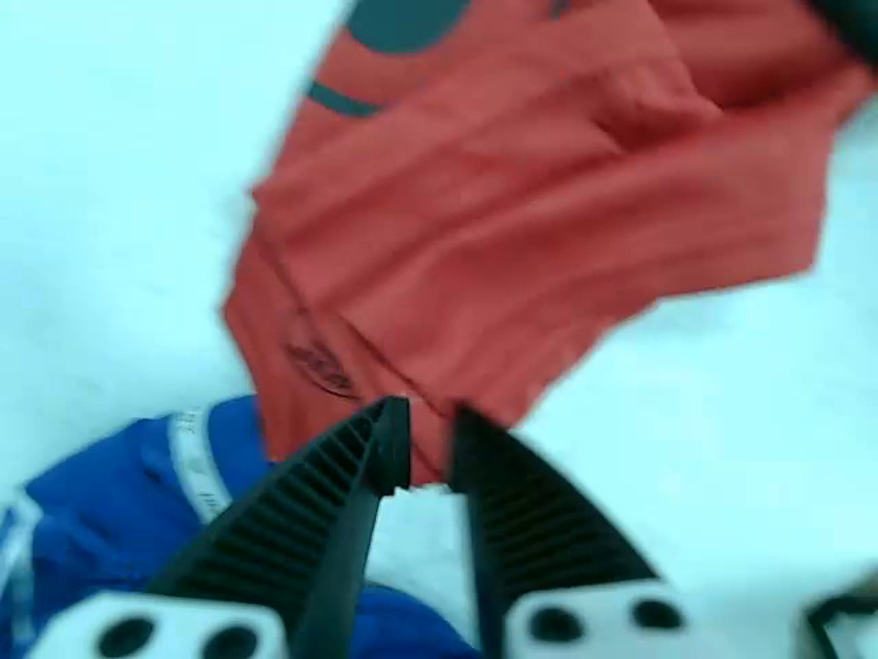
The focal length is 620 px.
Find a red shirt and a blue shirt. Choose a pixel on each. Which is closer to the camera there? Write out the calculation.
Red shirt: pixel (549, 206), depth ~ 15.5 cm
Blue shirt: pixel (125, 510), depth ~ 20.1 cm
Comparison: 15.5 < 20.1
Closer to the camera: red shirt
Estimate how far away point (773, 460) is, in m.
0.21
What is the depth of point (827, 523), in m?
0.23
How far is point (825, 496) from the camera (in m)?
0.22
